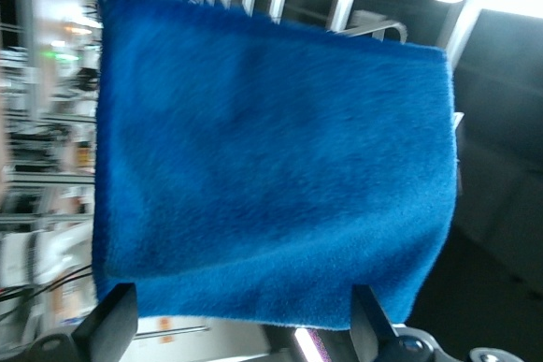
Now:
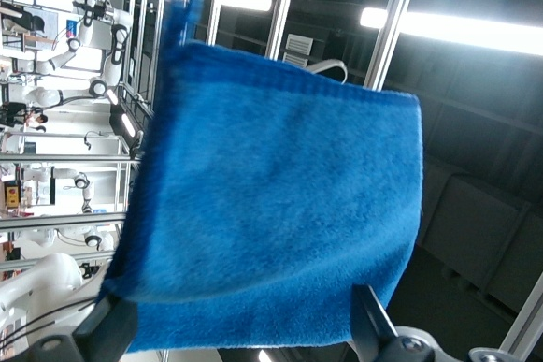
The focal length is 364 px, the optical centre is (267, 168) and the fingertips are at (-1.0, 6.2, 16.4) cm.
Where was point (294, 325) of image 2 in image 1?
[304, 307]
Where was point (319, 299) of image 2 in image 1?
[334, 281]
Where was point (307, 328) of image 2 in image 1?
[319, 311]
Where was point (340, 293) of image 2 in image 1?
[359, 276]
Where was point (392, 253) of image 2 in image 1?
[421, 236]
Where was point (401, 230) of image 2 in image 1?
[426, 208]
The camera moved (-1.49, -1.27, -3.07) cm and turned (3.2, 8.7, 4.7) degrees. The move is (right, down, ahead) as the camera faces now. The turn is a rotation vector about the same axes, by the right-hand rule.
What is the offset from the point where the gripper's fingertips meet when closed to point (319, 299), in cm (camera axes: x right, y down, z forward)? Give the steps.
In image 1: (334, 281)
Lens distortion: small
With the camera's turn undone = (334, 281) rotated by (-3.2, -8.7, -4.7) degrees = (289, 298)
Disparity in x = 289 - 319 = -30 px
Pixels from centre = 289 - 267 = 22 px
Depth = (focal length * move right - pixels from centre * move ahead) / disparity = (364 * (-1.49) - 22 * (-3.07)) / (-30) = (-542.36 - (-67.54)) / (-30) = -474.82 / (-30) = 15.8 cm
Right of the camera = (x - centre x) * depth / focal length = (319 - 267) * 15.8 / 364 = 2.3 cm
Down from the camera = (y - centre y) * depth / focal length = (299 - 168) * 15.8 / 364 = 5.7 cm
From the fingertips = (right, down, depth) - fingertips = (2.3, 5.7, 15.8) - (-1.0, 6.2, 16.4) = (3.3, -0.5, -0.6) cm
Between the fingers? maybe
